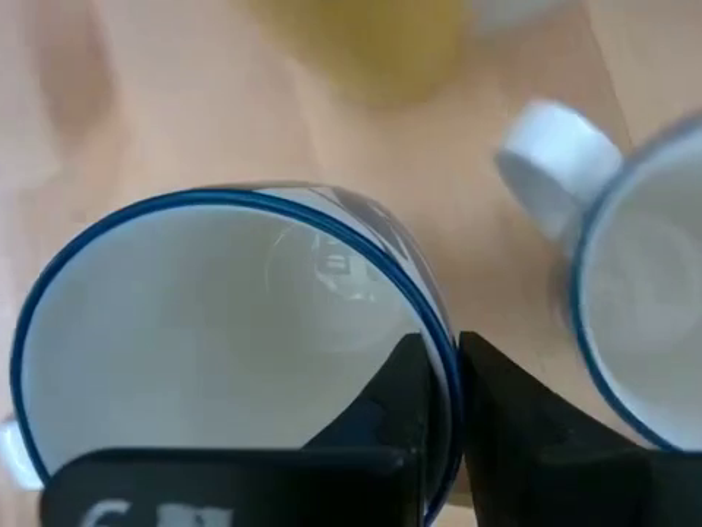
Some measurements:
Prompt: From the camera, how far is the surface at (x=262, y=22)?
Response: 26.1 cm.

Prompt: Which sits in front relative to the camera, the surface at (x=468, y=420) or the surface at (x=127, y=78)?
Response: The surface at (x=468, y=420).

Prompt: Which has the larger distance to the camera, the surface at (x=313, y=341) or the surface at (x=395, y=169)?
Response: The surface at (x=395, y=169).

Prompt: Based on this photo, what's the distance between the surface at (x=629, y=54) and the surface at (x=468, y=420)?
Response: 20.6 cm.

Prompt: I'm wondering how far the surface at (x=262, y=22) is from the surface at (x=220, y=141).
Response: 6.8 cm.

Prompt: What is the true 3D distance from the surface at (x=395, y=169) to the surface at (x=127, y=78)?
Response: 16.7 cm.

